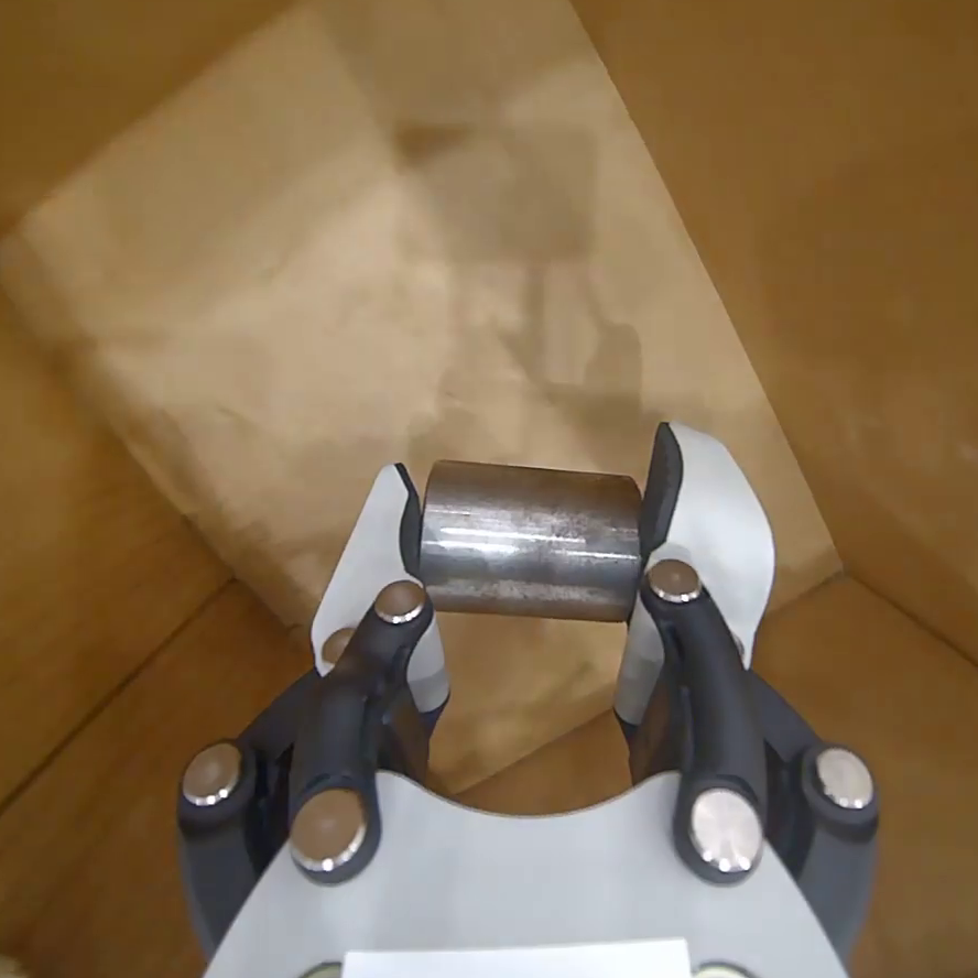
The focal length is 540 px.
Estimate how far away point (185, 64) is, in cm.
15.8
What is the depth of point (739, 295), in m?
0.184
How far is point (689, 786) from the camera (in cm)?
6.2
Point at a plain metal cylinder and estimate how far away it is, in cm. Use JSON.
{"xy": [521, 541], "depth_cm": 11.0}
